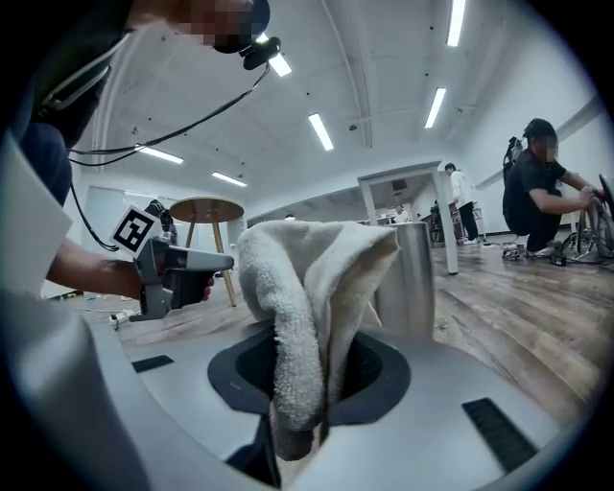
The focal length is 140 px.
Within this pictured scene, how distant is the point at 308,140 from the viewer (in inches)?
147.65

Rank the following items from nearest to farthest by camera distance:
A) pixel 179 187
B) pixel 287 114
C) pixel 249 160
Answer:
pixel 287 114 < pixel 179 187 < pixel 249 160

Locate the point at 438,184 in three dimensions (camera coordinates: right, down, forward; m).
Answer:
(0.842, -0.404, 0.712)

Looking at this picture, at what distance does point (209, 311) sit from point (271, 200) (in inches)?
208.35

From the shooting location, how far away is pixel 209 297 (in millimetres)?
1091

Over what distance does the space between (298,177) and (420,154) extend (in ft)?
13.483

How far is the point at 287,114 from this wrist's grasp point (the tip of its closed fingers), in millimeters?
4237

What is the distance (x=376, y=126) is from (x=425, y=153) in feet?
5.825

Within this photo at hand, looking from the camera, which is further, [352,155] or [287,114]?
[352,155]

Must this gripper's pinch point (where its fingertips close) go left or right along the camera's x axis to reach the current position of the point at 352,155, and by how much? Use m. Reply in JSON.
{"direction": "right", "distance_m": 1.414}

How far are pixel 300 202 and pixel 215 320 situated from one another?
491.7cm

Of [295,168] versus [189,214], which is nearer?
[189,214]

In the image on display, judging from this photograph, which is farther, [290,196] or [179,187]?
[290,196]

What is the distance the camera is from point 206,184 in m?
4.198

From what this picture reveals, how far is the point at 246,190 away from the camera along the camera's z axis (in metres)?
5.694

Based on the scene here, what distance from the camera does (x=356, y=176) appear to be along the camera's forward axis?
164.64 inches

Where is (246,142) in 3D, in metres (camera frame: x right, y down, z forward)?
(-1.827, -3.005, 3.448)

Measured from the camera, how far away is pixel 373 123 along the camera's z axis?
2974 mm

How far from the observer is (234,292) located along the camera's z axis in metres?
1.292

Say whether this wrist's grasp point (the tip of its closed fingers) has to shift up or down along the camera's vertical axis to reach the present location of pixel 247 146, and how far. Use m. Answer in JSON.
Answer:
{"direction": "up", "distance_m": 3.039}

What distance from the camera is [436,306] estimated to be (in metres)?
0.420

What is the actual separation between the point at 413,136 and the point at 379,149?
1211 mm

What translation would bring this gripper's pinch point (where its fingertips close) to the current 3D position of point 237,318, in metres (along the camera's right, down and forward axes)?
(-0.349, 0.305, 0.523)

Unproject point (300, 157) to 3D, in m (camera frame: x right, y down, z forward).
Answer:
(-0.299, -3.050, 4.506)

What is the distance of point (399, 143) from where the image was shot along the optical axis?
11.651 ft

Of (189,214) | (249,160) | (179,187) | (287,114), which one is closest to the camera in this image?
(189,214)

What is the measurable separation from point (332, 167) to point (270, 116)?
97.54 inches
